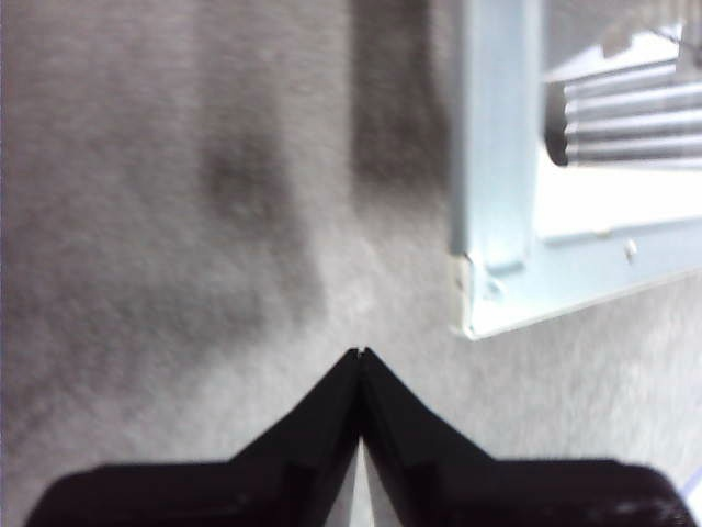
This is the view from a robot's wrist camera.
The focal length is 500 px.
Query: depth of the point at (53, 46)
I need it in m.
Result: 0.100 meters.
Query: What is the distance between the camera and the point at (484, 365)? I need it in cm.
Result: 20.8 centimeters.
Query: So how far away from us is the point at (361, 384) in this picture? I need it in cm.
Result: 11.0 centimeters.
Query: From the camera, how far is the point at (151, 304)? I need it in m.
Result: 0.119 meters.
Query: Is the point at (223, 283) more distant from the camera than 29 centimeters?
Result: Nope.
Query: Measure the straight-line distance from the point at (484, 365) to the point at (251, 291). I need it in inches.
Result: 4.5 inches.
